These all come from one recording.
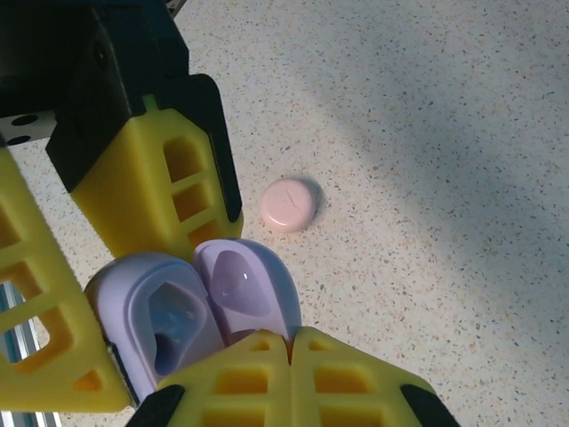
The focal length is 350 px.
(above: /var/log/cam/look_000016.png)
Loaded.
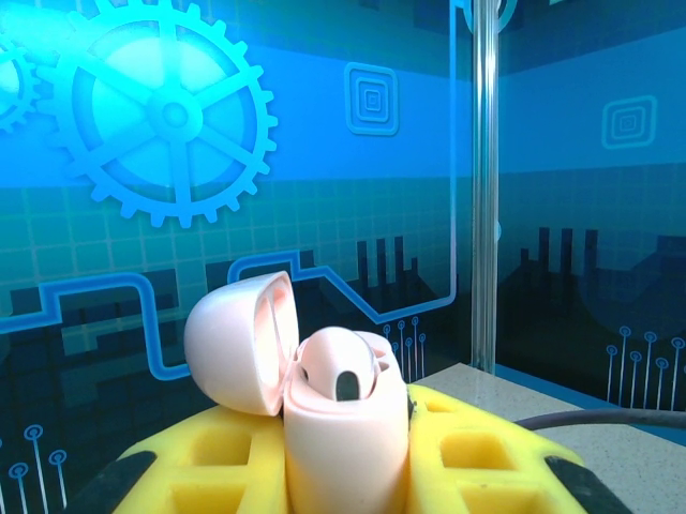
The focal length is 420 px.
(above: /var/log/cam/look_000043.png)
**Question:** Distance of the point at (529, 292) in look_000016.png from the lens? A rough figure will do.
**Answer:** 269mm.

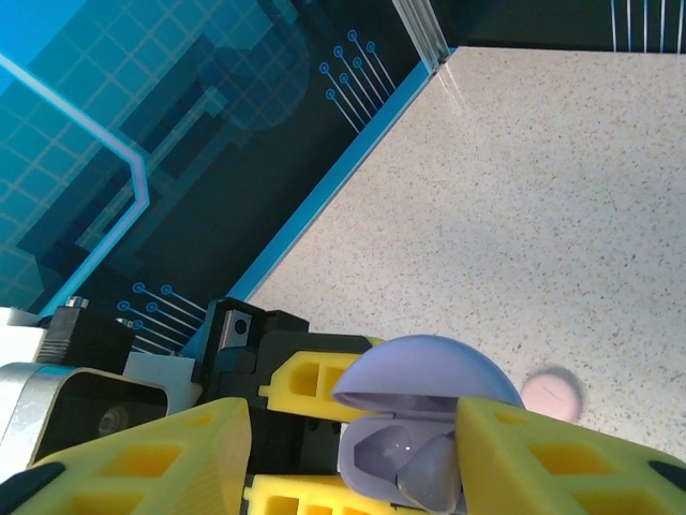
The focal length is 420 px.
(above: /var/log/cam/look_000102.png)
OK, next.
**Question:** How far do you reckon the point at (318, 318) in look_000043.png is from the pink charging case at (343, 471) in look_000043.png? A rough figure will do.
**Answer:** 637mm.

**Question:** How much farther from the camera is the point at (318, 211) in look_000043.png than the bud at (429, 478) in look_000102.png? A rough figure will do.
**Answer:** 585mm.

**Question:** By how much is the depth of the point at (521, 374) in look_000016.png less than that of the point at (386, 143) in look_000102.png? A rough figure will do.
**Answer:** 461mm.

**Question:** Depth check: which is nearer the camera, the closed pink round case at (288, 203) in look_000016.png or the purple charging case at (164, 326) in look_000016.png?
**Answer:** The purple charging case.

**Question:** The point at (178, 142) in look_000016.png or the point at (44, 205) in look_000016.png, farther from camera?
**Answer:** The point at (44, 205) in look_000016.png.

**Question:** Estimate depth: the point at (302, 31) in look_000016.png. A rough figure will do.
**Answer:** 378mm.

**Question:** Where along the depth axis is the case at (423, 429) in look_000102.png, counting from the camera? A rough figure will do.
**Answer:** 96mm.

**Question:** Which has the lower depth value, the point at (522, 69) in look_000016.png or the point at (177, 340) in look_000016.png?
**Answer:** The point at (177, 340) in look_000016.png.

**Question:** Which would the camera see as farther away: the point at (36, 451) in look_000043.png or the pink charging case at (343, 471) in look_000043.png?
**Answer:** The point at (36, 451) in look_000043.png.

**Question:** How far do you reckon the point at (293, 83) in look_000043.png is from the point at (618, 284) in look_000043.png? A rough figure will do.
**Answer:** 628mm.

